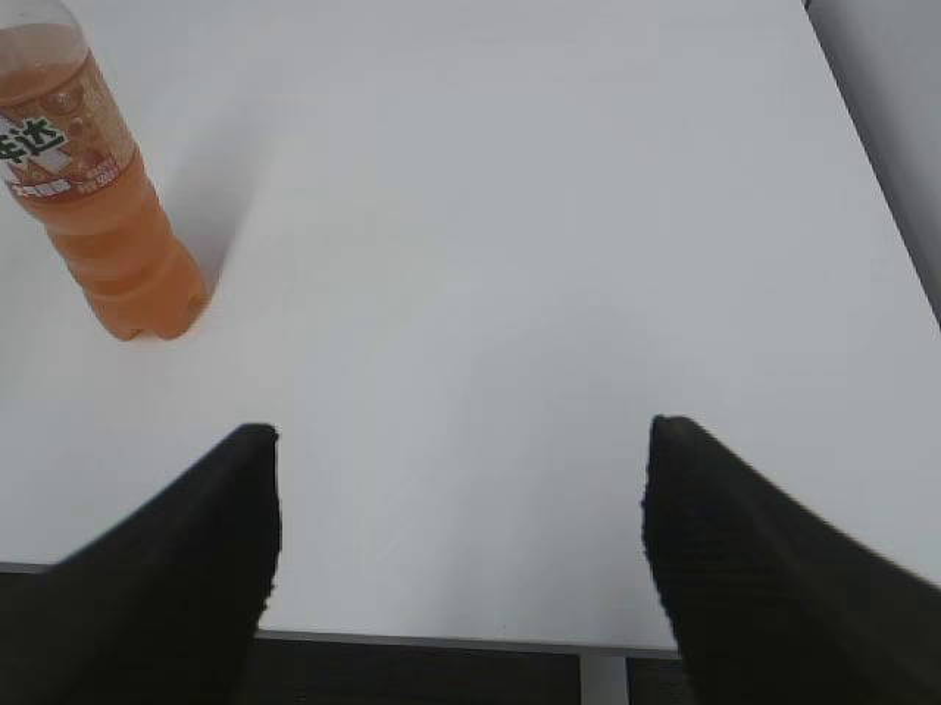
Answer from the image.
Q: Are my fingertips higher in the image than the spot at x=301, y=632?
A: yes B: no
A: A
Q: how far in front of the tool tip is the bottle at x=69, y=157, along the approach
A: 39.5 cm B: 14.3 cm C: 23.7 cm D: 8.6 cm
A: C
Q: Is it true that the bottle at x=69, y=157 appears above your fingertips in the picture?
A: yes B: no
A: A
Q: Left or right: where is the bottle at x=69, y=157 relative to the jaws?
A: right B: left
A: B
